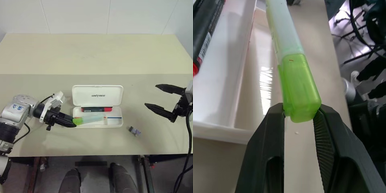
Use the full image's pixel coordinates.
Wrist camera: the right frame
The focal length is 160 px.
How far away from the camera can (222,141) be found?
10.4cm

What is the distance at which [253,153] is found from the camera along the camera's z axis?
0.06 meters

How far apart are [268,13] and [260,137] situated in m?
0.11

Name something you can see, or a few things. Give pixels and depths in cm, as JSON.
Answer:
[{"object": "cap", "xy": [297, 90], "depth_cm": 8.8}]

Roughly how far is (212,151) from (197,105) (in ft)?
0.10

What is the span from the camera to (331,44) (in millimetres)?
245

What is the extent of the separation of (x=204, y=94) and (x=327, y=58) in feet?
0.55

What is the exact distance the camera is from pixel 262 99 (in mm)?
133

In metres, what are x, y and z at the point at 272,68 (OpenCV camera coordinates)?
(-0.016, -0.028, 0.157)

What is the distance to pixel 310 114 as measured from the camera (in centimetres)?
9.0

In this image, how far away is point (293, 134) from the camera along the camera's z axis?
0.14 meters

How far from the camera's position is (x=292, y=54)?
10.4 cm

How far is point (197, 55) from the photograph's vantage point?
108mm

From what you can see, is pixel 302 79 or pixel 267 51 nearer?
pixel 302 79

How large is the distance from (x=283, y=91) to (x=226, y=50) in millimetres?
76

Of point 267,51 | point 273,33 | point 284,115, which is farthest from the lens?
point 267,51

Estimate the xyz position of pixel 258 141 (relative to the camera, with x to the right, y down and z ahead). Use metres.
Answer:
(-0.013, 0.019, 0.066)
